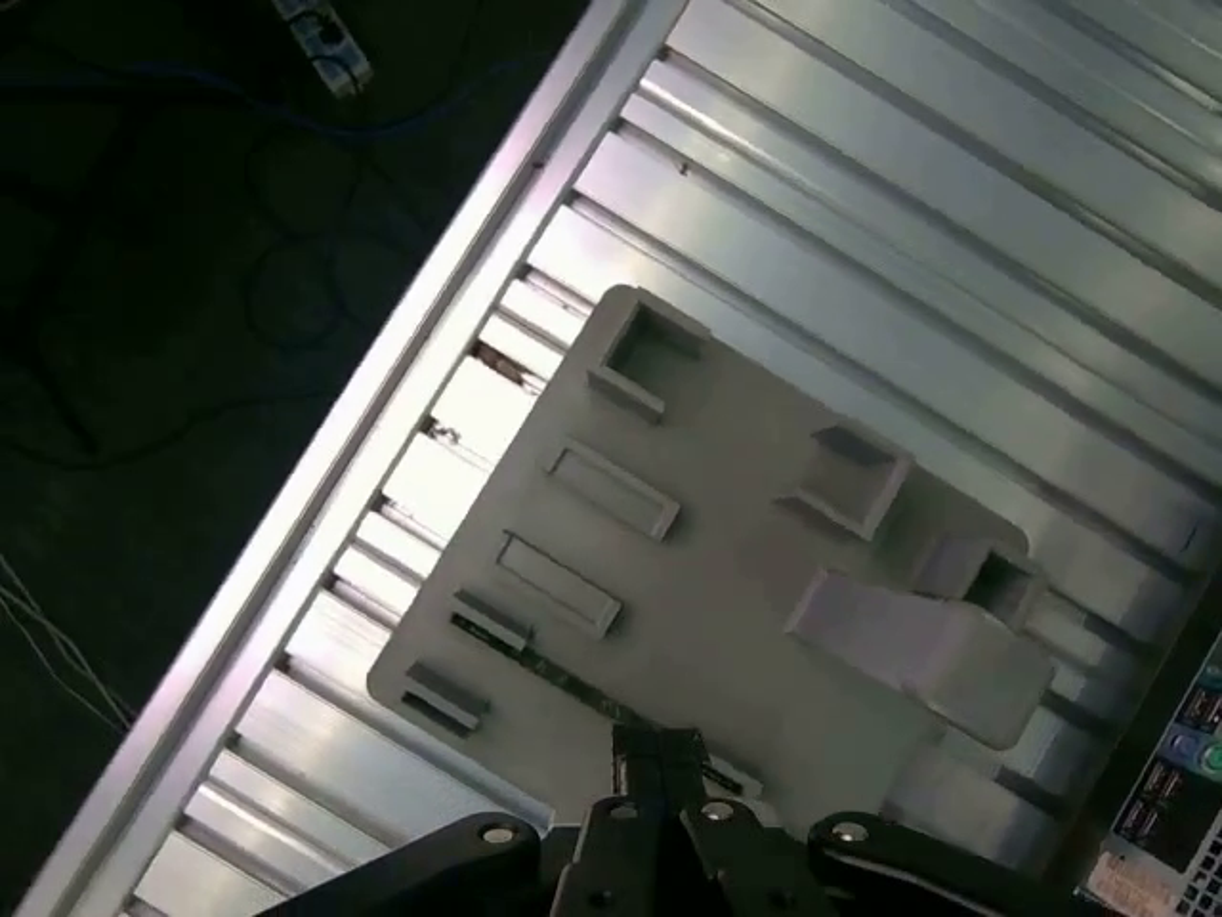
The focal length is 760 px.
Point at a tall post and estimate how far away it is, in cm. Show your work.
Location: (919, 640)
Opposite edges: (898, 690), (946, 601)
Apparent size = sqrt((946 - 898)**2 + (690 - 601)**2) = 101 px
Actual size ~ 2.6 cm
Depth = focal length * actual size / apparent size = 760 * 2.6 / 101 = 19.6 cm
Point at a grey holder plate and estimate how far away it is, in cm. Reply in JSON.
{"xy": [726, 514], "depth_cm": 32.4}
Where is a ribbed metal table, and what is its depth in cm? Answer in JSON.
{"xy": [919, 174], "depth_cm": 34.1}
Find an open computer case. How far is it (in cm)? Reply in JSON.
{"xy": [1165, 801], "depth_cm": 29.8}
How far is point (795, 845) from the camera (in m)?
0.110
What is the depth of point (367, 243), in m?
1.163
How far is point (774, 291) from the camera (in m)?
0.337
